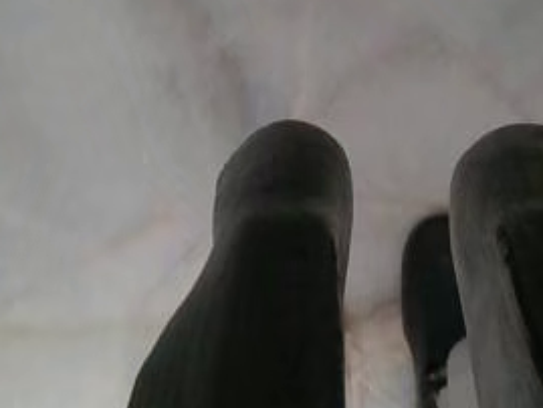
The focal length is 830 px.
Which is closest to the camera between the spot at pixel column 53, row 15 and the spot at pixel column 323, row 156?
[A] the spot at pixel column 323, row 156
[B] the spot at pixel column 53, row 15
[A]
Camera-to-spot at pixel column 61, row 112 range?
[A] 119 cm
[B] 65 cm
[C] 19 cm
[D] 35 cm
[B]
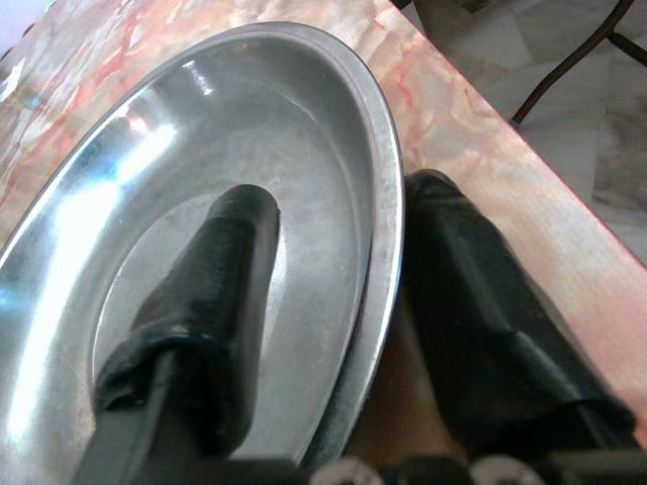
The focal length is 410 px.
Which is closest to the camera between the table at column 475, row 132 and the plate at column 153, row 202?
[A] the plate
[B] the table
[B]
Camera-to-spot at pixel column 509, row 256 range?
[A] 14 cm
[B] 7 cm
[B]
